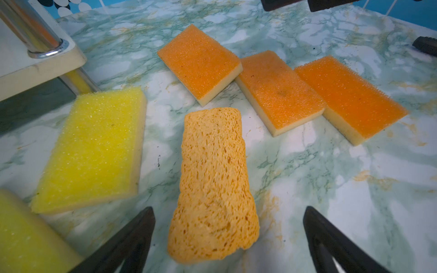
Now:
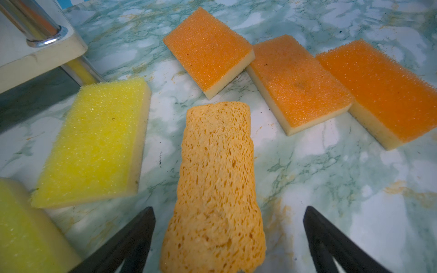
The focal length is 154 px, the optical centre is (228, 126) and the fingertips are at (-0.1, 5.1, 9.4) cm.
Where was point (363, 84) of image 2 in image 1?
[332, 92]
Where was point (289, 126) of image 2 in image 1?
[274, 128]
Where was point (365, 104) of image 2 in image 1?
[335, 108]
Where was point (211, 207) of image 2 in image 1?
[210, 197]
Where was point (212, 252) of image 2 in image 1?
[214, 235]
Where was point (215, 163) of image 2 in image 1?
[212, 160]
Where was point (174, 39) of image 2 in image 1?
[168, 52]
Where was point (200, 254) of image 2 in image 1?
[203, 237]
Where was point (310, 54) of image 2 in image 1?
[290, 67]
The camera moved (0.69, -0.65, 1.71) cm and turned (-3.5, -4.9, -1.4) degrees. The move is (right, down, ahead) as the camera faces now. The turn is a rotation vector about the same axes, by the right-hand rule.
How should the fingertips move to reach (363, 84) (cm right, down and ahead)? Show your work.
Match in image 1: (332, 92)
Lens distortion: small
With the camera's turn undone = (332, 92) rotated by (3.5, 4.9, 1.4) degrees = (355, 82)
Shift in x = 355 - 363 = -8 px, too small to triangulate
Estimated depth ~ 15.2 cm
Right of the camera ~ 13.4 cm
Down from the camera ~ -3.9 cm
From the fingertips = (right, down, depth) - fingertips = (13.4, -3.9, 15.2) - (-0.1, 5.1, 9.4) = (13.5, -9.0, 5.8) cm
Would closing now pinch that exact spot? no
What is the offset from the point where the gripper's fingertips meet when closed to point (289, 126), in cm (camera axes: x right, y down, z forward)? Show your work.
Match in image 1: (274, 128)
Lens distortion: small
With the camera's turn undone = (274, 128) rotated by (3.5, 4.9, 1.4) degrees = (289, 120)
Shift in y = 120 - 126 = -6 px, too small to triangulate
Estimated depth ~ 14.0 cm
Right of the camera = (x - centre x) * depth / focal length = (289 - 228) * 14.0 / 154 = 5.5 cm
Down from the camera = (y - centre y) * depth / focal length = (126 - 126) * 14.0 / 154 = 0.0 cm
From the fingertips = (right, down, depth) - fingertips = (5.5, 0.0, 14.0) - (-0.1, 5.1, 9.4) = (5.6, -5.1, 4.6) cm
Would closing now pinch that exact spot? no
